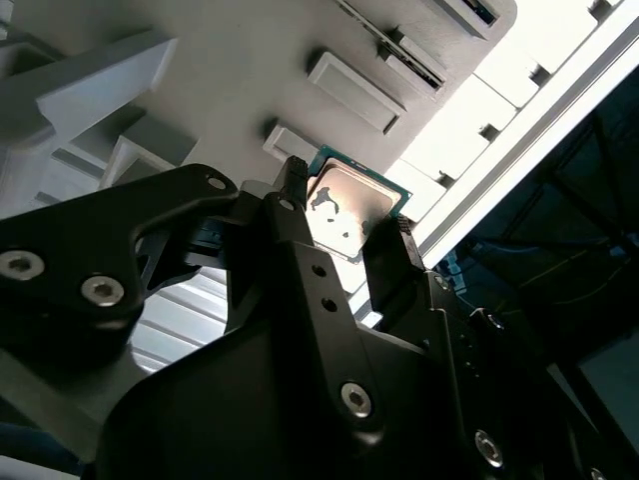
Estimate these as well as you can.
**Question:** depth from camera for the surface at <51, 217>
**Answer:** 2.8in

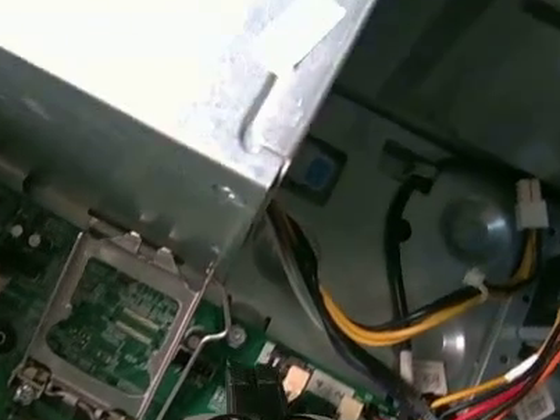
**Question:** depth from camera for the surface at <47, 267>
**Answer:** 8.0in

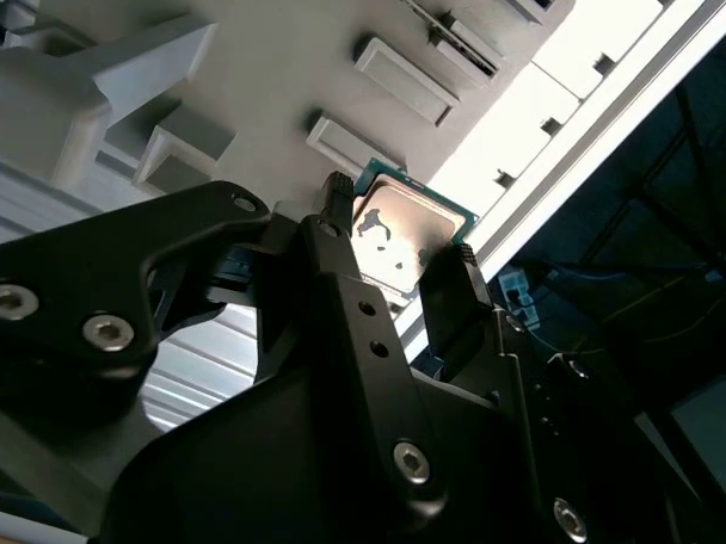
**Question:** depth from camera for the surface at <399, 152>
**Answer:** 10.7in

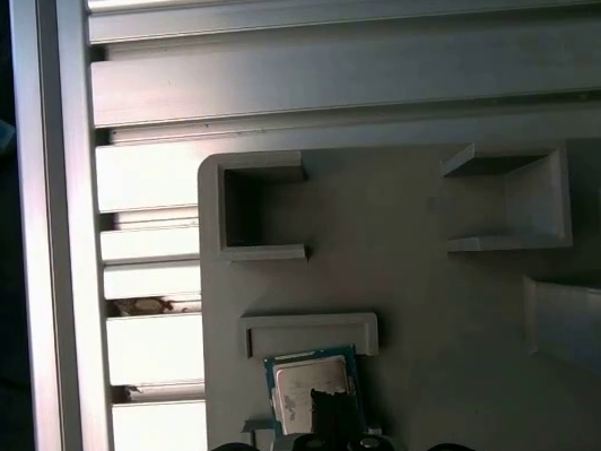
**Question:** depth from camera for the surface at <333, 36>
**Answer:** 8.2in

